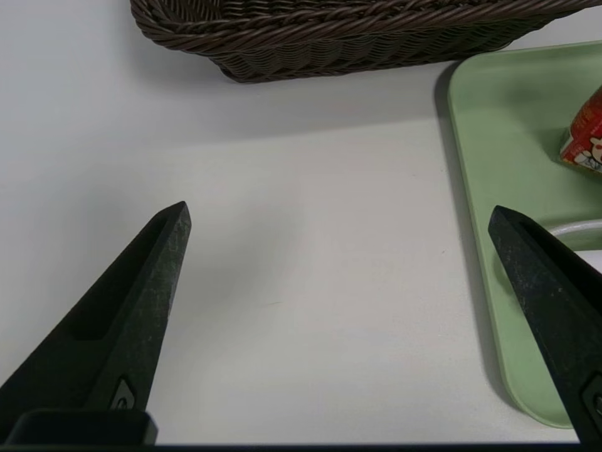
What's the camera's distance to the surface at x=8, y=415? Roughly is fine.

Around 6 cm

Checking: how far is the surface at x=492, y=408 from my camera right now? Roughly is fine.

Around 26 cm

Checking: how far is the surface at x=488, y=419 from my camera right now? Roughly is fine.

Around 26 cm

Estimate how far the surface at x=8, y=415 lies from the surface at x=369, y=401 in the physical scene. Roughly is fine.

Around 24 cm

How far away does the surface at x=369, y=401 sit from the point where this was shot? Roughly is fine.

Around 27 cm

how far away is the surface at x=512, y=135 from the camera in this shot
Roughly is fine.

Around 30 cm

